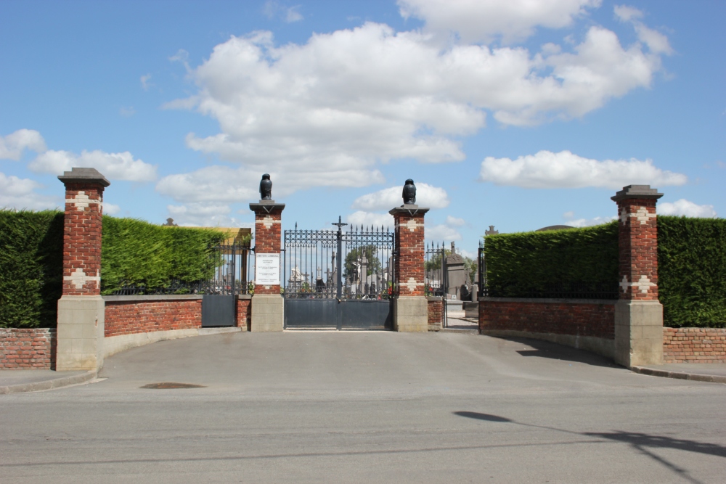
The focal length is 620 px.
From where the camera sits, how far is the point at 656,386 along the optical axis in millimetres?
11219

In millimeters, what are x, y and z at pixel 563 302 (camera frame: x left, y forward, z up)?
(-5016, 15531, -1524)

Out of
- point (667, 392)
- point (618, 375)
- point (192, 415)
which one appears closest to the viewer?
point (192, 415)

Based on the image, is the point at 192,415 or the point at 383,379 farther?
the point at 383,379

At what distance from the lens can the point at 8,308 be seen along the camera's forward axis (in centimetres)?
1220

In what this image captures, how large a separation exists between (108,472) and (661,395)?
27.6 ft

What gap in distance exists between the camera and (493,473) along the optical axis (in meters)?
5.62

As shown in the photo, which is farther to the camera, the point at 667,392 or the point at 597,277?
the point at 597,277

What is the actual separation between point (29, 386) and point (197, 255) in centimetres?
693

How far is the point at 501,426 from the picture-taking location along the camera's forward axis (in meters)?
7.57

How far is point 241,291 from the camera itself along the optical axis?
58.4 ft

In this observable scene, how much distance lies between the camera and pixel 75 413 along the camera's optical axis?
8.22m

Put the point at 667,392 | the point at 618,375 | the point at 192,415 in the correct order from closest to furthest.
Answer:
the point at 192,415, the point at 667,392, the point at 618,375

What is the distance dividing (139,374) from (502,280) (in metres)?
9.66

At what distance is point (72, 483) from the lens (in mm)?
5285

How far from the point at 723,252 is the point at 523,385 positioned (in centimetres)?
644

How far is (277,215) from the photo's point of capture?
17.2 meters

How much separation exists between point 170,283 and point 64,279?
423 cm

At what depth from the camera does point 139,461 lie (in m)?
5.96

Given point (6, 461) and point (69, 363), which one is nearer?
point (6, 461)

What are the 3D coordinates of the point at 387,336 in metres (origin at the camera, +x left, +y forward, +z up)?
(-0.64, 16.44, -2.50)

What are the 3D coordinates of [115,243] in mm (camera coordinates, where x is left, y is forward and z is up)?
(5611, 14109, -33)

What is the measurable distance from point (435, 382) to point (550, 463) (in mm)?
5637
